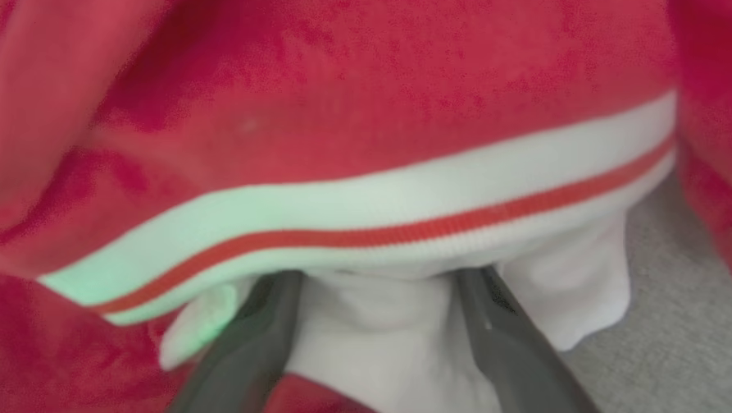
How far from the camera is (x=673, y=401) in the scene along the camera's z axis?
8.8 centimetres

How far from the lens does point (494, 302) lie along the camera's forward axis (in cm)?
8.1

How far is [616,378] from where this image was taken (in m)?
0.089

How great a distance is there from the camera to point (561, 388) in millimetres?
61

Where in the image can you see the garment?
(388,57)

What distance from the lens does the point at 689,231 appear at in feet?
0.308

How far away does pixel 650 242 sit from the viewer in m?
0.093

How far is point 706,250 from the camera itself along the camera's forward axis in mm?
93
